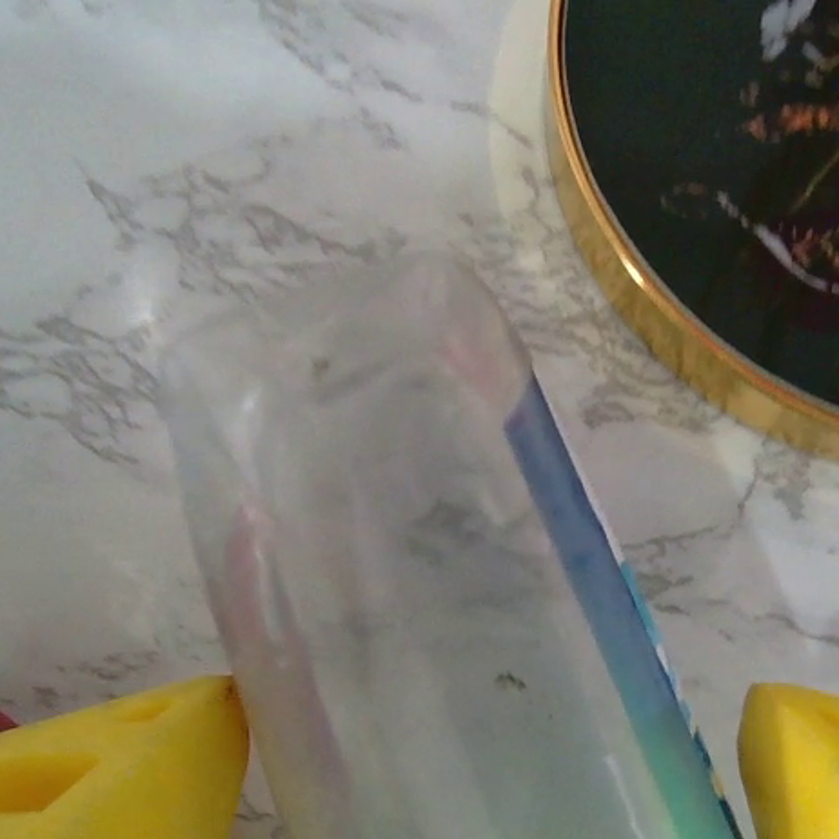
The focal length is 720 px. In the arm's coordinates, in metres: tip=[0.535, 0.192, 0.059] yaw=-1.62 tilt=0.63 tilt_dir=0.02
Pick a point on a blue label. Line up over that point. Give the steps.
Blue label: pixel (585, 549)
Where the gripper would land: (505, 678)
Error right in the picture ≈ 0.015 m
Error up in the picture ≈ 0.024 m
Picture right, in the arm's axes = (cos(yaw), sin(yaw)) = (cos(-1.62), sin(-1.62)) = (-0.049, -0.999)
Picture up, in the arm's axes = (-sin(yaw), cos(yaw)) = (0.999, -0.049)
Move = error right × picture right + error up × picture up = 0.015 × (-0.049, -0.999) + 0.024 × (0.999, -0.049) = (0.023, -0.016) m
Target = tip + move = (0.535, 0.192) + (0.023, -0.016) = (0.558, 0.176) m
Distance to move = √(0.023² + (-0.016)²) = 0.028 m
Already lined up (within 0.02 m)? 0.028 ≥ 0.02, so no
